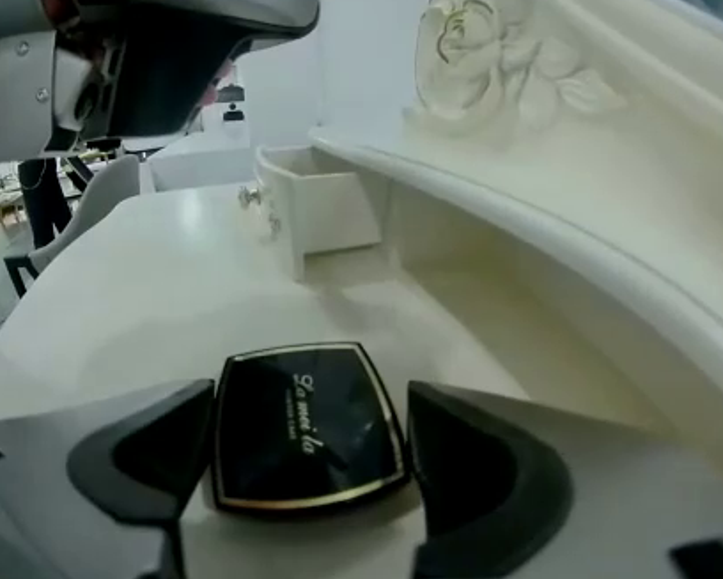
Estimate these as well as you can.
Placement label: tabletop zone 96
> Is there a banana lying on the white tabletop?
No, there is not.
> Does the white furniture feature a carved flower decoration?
Yes, a carved flower decorates the white furniture.
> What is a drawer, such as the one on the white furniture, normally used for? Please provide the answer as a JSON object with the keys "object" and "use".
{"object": "drawer", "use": "storing small items"}
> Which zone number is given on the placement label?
The placement label gives zone number 96.
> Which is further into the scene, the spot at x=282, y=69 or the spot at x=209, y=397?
spot at x=282, y=69
